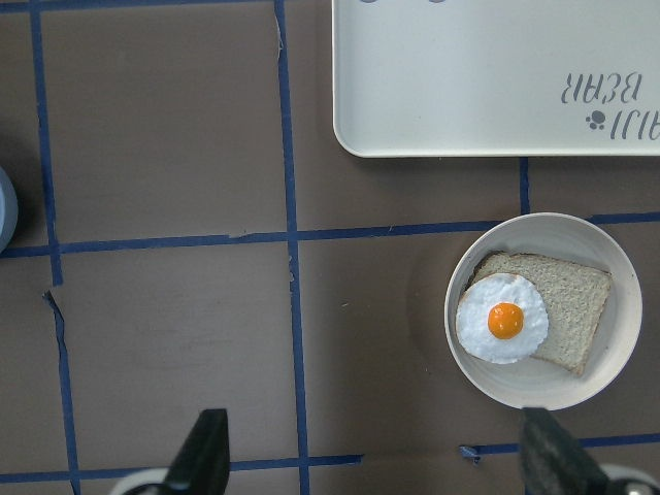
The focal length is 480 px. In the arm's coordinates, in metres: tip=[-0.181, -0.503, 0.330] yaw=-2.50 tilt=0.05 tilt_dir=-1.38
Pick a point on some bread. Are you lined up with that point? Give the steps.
Bread: at (573, 289)
Spot straight below the gripper: (337, 285)
Error right in the image ~ 0.236 m
Error up in the image ~ -0.003 m
Image right, in the arm's axes = (cos(yaw), sin(yaw)) = (cos(-2.50), sin(-2.50)) = (-0.801, -0.598)
Image up, in the arm's axes = (-sin(yaw), cos(yaw)) = (0.598, -0.801)
Move = error right * image right + error up * image up = 0.236 * (-0.801, -0.598) + (-0.003) * (0.598, -0.801) = (-0.191, -0.139) m
New position = tip + move = (-0.181, -0.503) + (-0.191, -0.139) = (-0.372, -0.642) m
Distance to move = sqrt((-0.191)**2 + (-0.139)**2) = 0.236 m
Lined up (within 0.02 m)? 0.236 >= 0.02, so no
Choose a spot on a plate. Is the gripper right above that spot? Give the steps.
Plate: at (530, 382)
Spot straight below the gripper: (337, 285)
Error right in the image ~ 0.199 m
Error up in the image ~ -0.101 m
Image right, in the arm's axes = (cos(yaw), sin(yaw)) = (cos(-2.50), sin(-2.50)) = (-0.801, -0.598)
Image up, in the arm's axes = (-sin(yaw), cos(yaw)) = (0.598, -0.801)
Move = error right * image right + error up * image up = 0.199 * (-0.801, -0.598) + (-0.101) * (0.598, -0.801) = (-0.220, -0.038) m
New position = tip + move = (-0.181, -0.503) + (-0.220, -0.038) = (-0.401, -0.541) m
Distance to move = sqrt((-0.220)**2 + (-0.038)**2) = 0.223 m
Lined up (within 0.02 m)? 0.223 >= 0.02, so no
